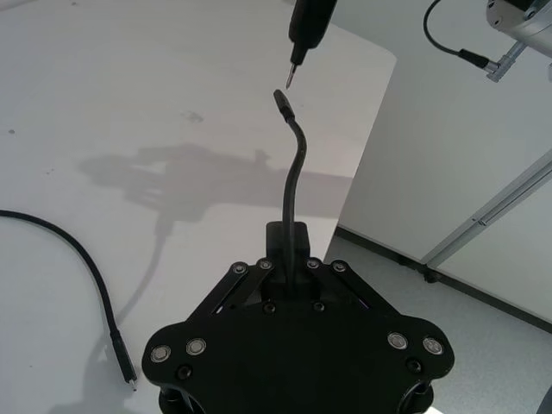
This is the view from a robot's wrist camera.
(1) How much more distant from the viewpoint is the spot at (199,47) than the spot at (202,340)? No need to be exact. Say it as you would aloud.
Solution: four hundred six millimetres
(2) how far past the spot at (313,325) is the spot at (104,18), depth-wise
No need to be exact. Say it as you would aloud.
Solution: three hundred eighty-two millimetres
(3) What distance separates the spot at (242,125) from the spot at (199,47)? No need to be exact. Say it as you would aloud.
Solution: one hundred seventy-six millimetres
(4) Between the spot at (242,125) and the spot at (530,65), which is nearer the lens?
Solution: the spot at (242,125)
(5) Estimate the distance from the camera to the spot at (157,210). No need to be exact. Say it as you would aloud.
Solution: three hundred twenty-one millimetres
